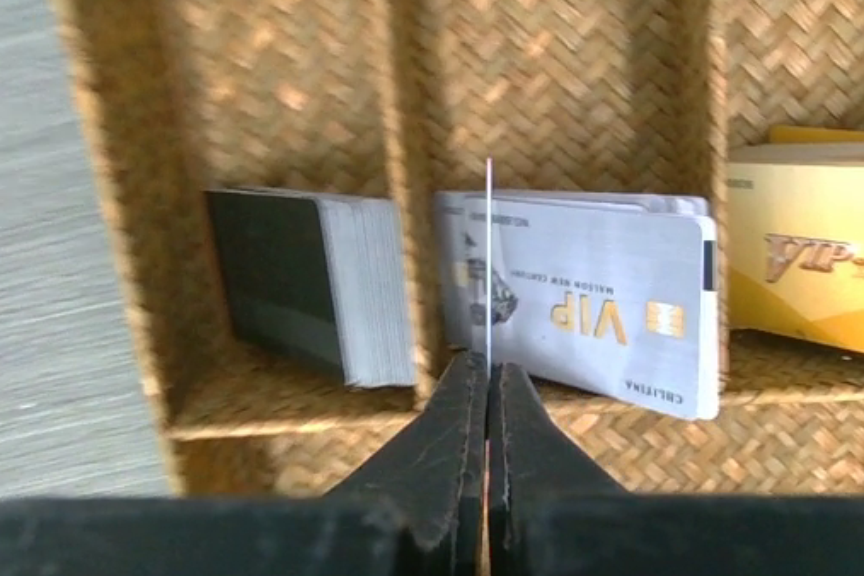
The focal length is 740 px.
Measured horizontally, which side edge of the photo is a shorter distance from the white credit card @ (602, 314): left or right? Answer: right
With x increasing rightward, is the step dx from the white credit card @ (602, 314) to the image centre positive? Answer: no
